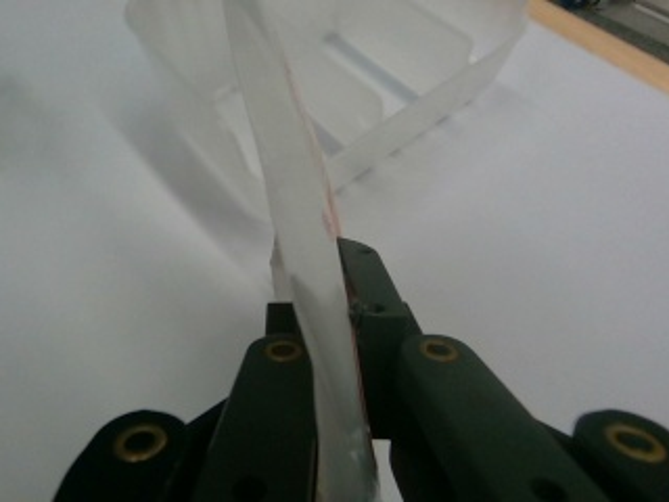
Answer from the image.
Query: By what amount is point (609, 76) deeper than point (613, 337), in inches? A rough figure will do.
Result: 4 inches
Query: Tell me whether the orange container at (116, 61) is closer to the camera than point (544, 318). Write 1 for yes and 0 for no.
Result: No orange container in view, so I can't say.
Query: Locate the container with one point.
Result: (391, 84)
